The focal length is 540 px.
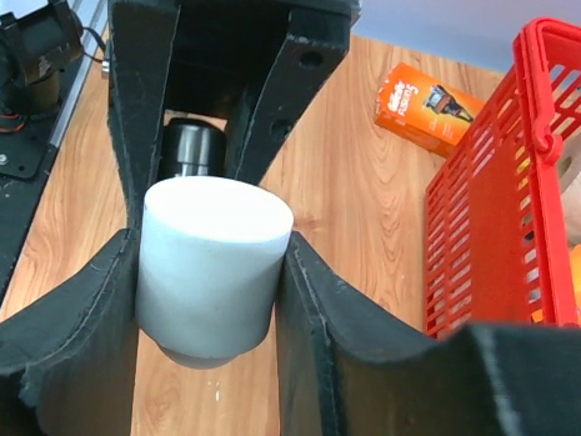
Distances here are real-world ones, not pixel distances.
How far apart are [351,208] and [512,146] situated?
0.199m

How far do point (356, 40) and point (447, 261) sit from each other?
1.205ft

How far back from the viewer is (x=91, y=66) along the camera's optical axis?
61.0cm

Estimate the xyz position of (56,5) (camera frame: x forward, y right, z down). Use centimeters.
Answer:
(44.9, -21.1, -19.3)

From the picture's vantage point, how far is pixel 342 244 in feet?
1.992

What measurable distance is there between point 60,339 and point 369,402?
45 mm

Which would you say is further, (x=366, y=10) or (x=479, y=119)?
(x=366, y=10)

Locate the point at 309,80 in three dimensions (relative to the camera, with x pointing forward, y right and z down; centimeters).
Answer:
(17.8, 0.6, -4.6)

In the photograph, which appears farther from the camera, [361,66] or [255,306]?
[361,66]

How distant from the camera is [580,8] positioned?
30.73 inches

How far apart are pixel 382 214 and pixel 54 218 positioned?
36.5cm

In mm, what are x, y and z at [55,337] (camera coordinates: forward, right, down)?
(76, -35, 18)

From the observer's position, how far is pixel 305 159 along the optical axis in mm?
645

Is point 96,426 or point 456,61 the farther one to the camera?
point 456,61

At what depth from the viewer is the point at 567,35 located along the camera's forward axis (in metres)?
0.488

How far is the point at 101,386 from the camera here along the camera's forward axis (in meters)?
0.085

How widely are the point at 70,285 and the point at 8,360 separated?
0.038m

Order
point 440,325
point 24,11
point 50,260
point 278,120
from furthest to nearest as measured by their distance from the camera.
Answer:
point 440,325 → point 50,260 → point 24,11 → point 278,120

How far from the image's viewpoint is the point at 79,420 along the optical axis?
7.1 centimetres

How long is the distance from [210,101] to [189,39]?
0.044 m

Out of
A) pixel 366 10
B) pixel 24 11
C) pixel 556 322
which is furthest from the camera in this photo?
pixel 366 10

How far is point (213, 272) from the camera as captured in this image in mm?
108

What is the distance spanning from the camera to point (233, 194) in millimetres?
127
